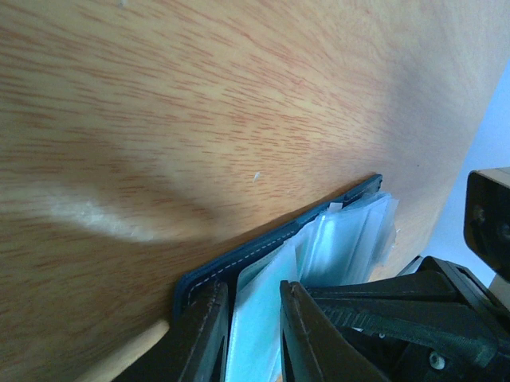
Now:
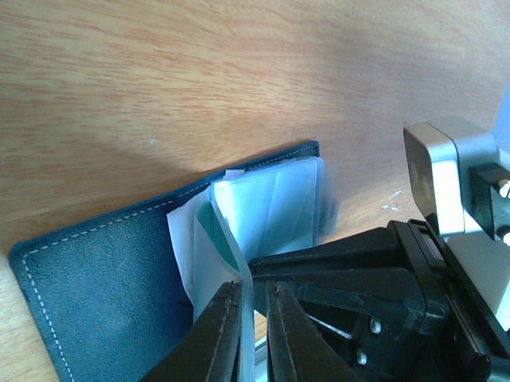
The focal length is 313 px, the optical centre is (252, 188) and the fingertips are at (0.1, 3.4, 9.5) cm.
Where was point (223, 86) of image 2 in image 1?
[323, 118]
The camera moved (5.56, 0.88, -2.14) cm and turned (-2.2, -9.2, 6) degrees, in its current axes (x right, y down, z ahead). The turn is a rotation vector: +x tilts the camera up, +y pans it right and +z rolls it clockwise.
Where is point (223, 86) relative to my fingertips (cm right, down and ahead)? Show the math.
Match in image 1: (323, 118)
Lens distortion: small
Corrected for the turn = (323, 118) rotated by (2.2, 9.2, -6) degrees = (370, 91)
Parallax in x = 370 − 223 = 147 px
Pixels from centre = 370 − 252 = 118 px
Depth = (focal length × move right − pixels from centre × move ahead) ÷ parallax = (313 × 5.56 − 118 × (-2.14)) ÷ 147 = (1740.28 − (-252.52)) ÷ 147 = 1992.8 ÷ 147 = 13.6 cm
Right of the camera = (x − centre x) × depth ÷ focal length = (223 − 252) × 13.6 ÷ 313 = -1.3 cm
Down from the camera = (y − centre y) × depth ÷ focal length = (86 − 188) × 13.6 ÷ 313 = -4.4 cm
Offset = (right, down, depth) − fingertips = (-1.3, -4.4, 13.6) − (0.1, 3.4, 9.5) = (-1.4, -7.8, 4.1) cm
Between the fingers? no
